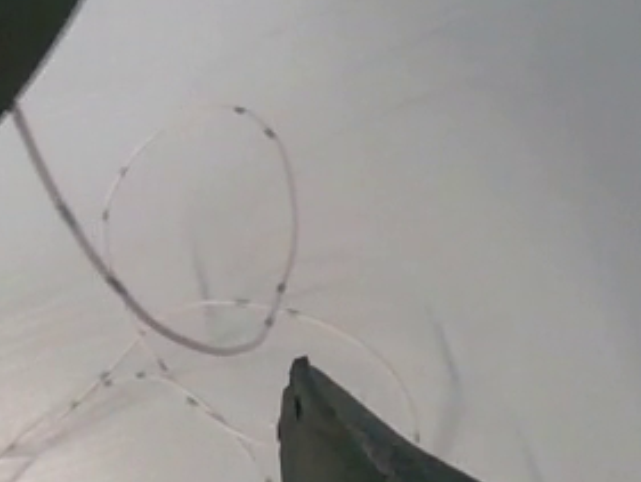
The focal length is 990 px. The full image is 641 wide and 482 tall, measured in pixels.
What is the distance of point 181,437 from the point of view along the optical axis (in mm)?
284

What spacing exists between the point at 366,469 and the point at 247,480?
180mm

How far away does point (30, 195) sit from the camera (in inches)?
12.59

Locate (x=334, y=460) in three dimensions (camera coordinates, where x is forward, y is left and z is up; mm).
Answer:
(113, -1, -25)

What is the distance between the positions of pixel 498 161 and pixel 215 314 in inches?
3.56

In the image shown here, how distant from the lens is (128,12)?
0.331 metres

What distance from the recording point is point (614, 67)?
286mm

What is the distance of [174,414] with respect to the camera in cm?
28.6

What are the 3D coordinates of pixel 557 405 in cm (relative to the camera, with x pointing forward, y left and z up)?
(26.3, -5.8, -4.2)

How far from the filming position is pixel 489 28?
298mm

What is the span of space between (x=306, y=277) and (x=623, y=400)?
8.9 centimetres

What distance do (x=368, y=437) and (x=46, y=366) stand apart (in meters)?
0.209

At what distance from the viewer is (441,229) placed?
28.4cm

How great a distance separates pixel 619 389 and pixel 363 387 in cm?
6.4

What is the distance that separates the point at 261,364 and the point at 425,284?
0.051 m

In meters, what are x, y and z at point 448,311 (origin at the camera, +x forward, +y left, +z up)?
(0.277, -0.033, -0.019)

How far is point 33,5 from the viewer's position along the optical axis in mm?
84

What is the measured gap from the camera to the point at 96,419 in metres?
0.292
